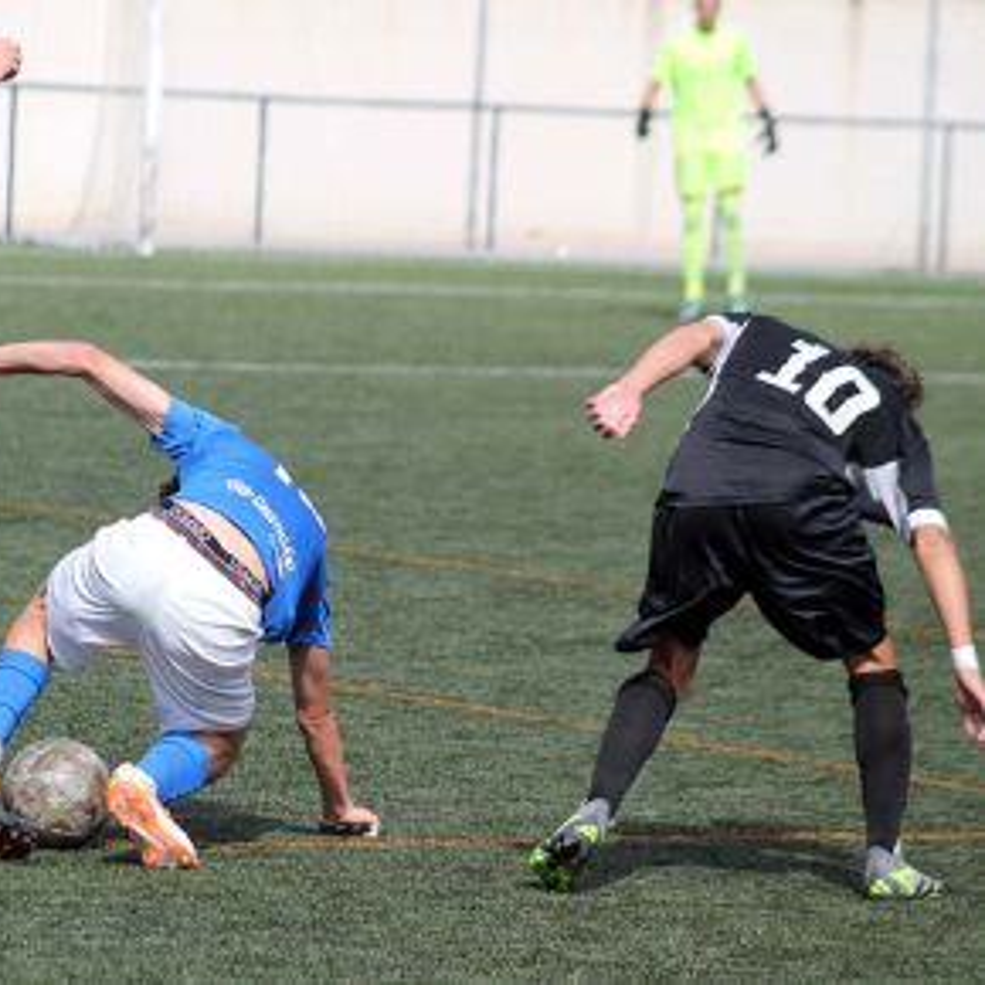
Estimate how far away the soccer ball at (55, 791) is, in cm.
1680.5
